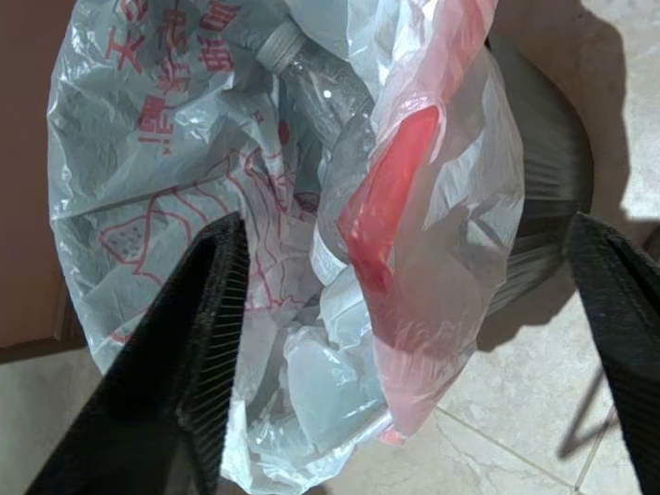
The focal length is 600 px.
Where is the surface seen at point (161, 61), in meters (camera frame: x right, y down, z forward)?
(-0.090, -0.100, 0.328)

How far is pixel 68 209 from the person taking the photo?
330 millimetres

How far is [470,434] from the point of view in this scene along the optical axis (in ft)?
1.626

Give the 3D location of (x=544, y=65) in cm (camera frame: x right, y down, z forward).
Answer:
(16.9, -14.3, 46.0)

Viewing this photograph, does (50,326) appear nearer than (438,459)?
No

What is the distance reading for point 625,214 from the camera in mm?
422

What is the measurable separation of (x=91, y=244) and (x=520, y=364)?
32.9 centimetres

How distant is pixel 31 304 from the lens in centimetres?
73.2

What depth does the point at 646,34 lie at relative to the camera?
41.8 centimetres

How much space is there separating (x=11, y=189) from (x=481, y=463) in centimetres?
55.6

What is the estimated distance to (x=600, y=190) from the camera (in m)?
0.434

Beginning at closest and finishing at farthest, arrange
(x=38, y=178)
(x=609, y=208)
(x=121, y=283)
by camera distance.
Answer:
(x=121, y=283)
(x=609, y=208)
(x=38, y=178)

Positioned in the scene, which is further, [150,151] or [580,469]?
[580,469]

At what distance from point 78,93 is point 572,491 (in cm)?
43.5

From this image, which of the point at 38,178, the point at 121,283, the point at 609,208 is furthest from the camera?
the point at 38,178

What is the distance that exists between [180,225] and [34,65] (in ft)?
1.312

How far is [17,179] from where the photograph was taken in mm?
666

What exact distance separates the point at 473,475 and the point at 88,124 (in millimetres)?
395

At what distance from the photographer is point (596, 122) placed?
0.435 m

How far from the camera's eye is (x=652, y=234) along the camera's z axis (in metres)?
0.411

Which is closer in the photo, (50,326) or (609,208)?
(609,208)

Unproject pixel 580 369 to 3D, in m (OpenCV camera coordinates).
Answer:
(0.192, 0.094, 0.447)

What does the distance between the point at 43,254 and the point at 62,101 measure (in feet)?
1.520
